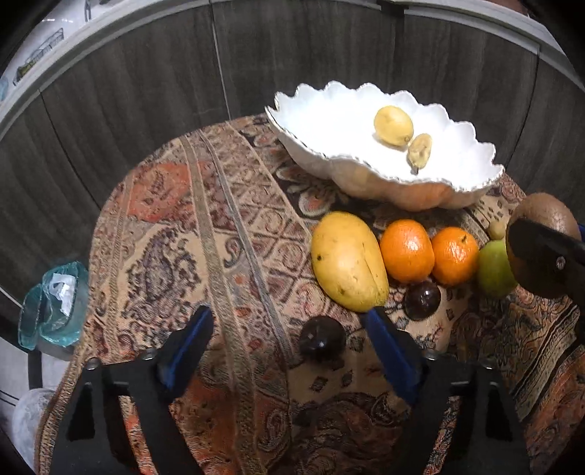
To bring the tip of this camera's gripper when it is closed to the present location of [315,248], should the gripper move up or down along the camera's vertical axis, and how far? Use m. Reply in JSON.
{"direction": "up", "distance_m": 0.034}

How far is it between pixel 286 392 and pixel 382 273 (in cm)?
9.7

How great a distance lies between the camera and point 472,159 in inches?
7.94

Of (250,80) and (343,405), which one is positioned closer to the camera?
(343,405)

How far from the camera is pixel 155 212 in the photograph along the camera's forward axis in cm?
21.5

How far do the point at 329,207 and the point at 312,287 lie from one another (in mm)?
86

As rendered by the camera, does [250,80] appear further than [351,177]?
Yes

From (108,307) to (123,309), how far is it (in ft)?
0.068

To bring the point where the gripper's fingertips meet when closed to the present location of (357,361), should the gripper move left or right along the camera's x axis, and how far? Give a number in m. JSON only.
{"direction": "right", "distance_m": 0.043}

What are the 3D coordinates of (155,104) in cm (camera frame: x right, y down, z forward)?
(-27.4, -29.3, 32.6)

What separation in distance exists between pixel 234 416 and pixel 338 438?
6.3 centimetres

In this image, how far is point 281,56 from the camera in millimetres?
346

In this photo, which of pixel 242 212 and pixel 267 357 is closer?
pixel 267 357

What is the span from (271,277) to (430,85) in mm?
555

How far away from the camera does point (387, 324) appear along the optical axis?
87 millimetres

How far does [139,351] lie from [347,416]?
149 mm

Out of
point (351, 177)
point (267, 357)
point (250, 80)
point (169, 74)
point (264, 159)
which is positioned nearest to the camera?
point (267, 357)

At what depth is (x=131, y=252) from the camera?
0.601 feet

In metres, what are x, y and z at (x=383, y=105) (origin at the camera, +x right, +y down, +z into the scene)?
(0.153, -0.233, 0.291)

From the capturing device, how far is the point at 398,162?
24.2cm

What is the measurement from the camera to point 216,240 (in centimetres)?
18.9

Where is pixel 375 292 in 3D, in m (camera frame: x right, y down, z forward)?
(0.054, 0.028, 0.132)

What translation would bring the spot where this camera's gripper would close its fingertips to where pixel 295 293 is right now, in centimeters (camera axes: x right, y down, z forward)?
(0.4, -0.2, 2.5)

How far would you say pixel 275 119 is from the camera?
0.199 m

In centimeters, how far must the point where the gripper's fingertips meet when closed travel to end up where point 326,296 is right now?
3.3

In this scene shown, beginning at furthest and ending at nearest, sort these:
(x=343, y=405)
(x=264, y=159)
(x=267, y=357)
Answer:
(x=264, y=159), (x=267, y=357), (x=343, y=405)

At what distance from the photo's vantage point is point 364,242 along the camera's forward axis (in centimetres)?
14.2
